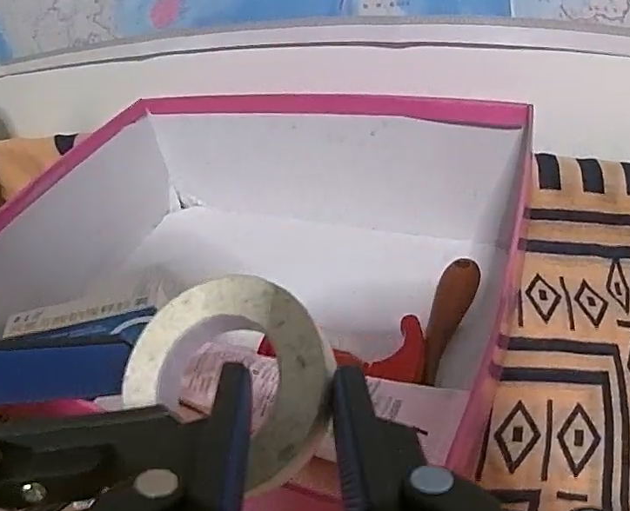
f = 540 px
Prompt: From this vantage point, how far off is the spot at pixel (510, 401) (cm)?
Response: Roughly 25.9 centimeters.

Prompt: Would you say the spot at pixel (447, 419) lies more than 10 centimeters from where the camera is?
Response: Yes.

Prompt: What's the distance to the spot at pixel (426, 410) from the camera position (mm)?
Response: The spot at pixel (426, 410) sits about 214 millimeters away.

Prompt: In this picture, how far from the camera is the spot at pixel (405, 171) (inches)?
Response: About 13.3 inches from the camera.

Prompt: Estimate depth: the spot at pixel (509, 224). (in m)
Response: 0.327 meters or so.

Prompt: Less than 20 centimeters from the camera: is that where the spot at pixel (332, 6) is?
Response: No.

